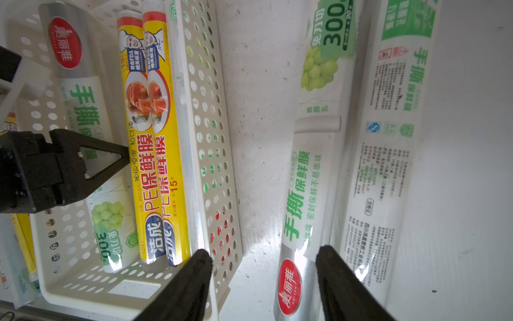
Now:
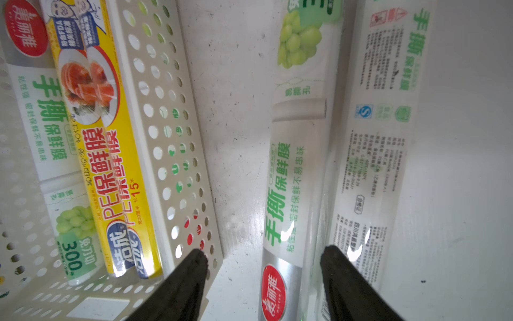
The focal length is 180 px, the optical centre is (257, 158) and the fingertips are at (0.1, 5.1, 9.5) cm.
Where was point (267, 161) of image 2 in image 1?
[287, 167]
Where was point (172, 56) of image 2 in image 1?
[214, 79]
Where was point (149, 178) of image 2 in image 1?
[194, 174]
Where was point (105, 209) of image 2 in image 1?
[146, 202]
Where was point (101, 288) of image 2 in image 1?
[135, 273]
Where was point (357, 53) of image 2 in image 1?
[368, 79]
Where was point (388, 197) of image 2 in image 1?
[395, 201]
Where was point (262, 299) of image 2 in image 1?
[278, 292]
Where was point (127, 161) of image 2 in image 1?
[170, 162]
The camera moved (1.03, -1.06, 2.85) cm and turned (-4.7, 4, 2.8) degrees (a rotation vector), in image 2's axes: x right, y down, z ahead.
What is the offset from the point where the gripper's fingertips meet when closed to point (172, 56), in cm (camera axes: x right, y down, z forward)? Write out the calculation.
In image 1: (214, 79)
Lens distortion: small
Corrected for the turn = (214, 79) rotated by (4.7, -4, -2.8) degrees = (194, 61)
Disparity in x = 194 - 172 = 22 px
Pixels from centre = 194 - 257 = -63 px
Depth = (focal length · move right - pixels from centre · move ahead) / disparity = (180 · 1.03 - (-63) · 2.85) / 22 = (185.4 - (-179.55)) / 22 = 364.95 / 22 = 16.6 cm
Right of the camera ≈ -7.9 cm
Down from the camera ≈ -8.8 cm
Offset = (right, down, depth) - fingertips = (-7.9, -8.8, 16.6) - (0.1, 5.1, 9.5) = (-8.0, -13.9, 7.1) cm
Between the fingers? no
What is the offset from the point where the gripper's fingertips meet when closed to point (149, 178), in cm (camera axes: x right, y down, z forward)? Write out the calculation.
In image 1: (194, 174)
Lens distortion: small
Corrected for the turn = (194, 174) rotated by (4.7, -4, -2.8) degrees = (180, 163)
Disparity in x = 180 - 149 = 31 px
Pixels from centre = 180 - 257 = -77 px
Depth = (focal length · move right - pixels from centre · move ahead) / disparity = (180 · 1.03 - (-77) · 2.85) / 31 = (185.4 - (-219.45)) / 31 = 404.85 / 31 = 13.1 cm
Right of the camera = (x - centre x) · depth / focal length = (149 - 257) · 13.1 / 180 = -7.9 cm
Down from the camera = (y - centre y) · depth / focal length = (178 - 158) · 13.1 / 180 = 1.5 cm
Offset = (right, down, depth) - fingertips = (-7.9, 1.5, 13.1) - (0.1, 5.1, 9.5) = (-8.0, -3.6, 3.6) cm
Between the fingers? no
